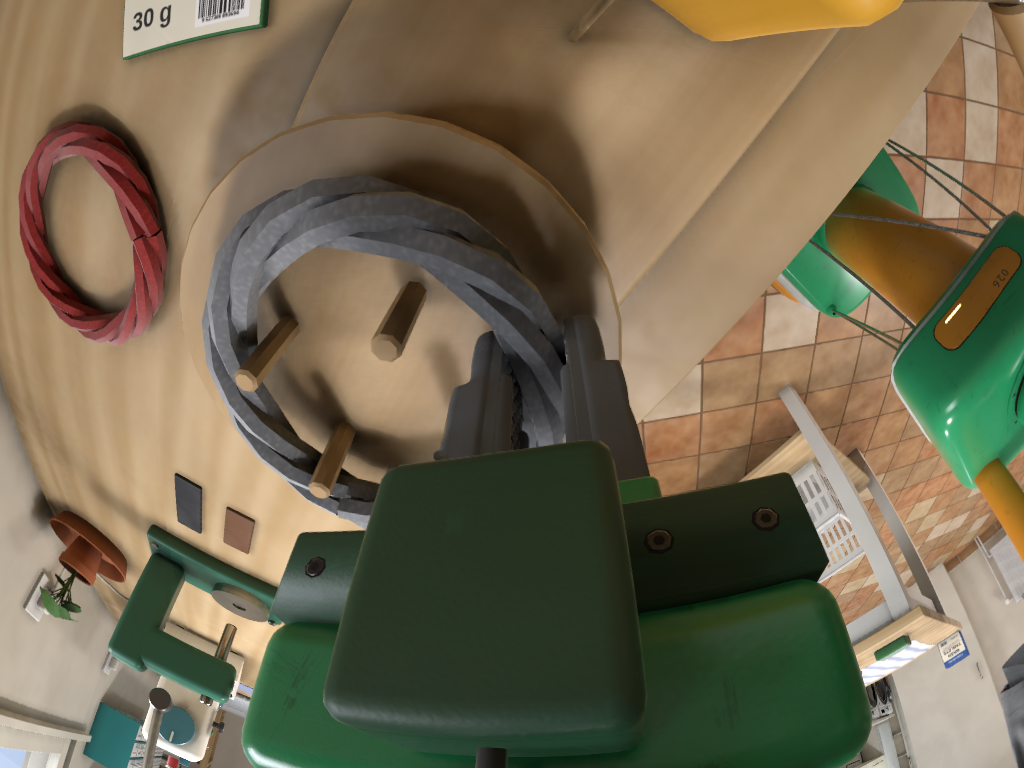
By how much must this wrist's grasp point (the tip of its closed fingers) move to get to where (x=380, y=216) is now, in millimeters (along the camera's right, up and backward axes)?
(-45, 35, 47)

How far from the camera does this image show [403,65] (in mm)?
150

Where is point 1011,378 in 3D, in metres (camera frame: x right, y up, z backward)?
(0.542, 0.006, -0.274)

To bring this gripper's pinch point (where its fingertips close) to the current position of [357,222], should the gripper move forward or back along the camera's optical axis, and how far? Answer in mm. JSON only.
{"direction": "back", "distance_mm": 47}

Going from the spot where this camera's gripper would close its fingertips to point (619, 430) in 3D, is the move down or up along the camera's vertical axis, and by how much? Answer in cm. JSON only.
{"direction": "down", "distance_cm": 2.0}

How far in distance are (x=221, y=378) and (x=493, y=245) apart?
11.2cm

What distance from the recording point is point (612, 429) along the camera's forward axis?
0.100 meters

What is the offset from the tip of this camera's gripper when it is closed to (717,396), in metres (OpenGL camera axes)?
(0.665, -0.051, -1.228)

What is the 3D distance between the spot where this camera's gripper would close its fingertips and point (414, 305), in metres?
0.047

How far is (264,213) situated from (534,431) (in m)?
0.113

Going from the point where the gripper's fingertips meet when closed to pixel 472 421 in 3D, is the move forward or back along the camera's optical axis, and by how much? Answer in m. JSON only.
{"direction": "back", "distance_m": 0.043}

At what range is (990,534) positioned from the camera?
6.692 ft

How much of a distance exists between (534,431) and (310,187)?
0.107m

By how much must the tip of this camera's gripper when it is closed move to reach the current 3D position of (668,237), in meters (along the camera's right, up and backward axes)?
(0.061, 0.058, -0.034)

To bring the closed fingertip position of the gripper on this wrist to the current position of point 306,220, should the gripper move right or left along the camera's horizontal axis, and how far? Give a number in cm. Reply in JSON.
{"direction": "left", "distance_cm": 6.8}

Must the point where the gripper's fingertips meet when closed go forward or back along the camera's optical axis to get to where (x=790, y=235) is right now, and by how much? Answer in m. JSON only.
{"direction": "forward", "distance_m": 0.042}

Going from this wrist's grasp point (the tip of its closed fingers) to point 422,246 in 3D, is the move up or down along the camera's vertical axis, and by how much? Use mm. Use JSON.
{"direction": "up", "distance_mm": 27}

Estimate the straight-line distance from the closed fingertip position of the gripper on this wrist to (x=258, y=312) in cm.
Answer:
11.7

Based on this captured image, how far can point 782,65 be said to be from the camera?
0.137m

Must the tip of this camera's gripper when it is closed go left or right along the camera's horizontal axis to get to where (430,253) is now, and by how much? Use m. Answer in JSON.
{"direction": "left", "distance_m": 0.032}
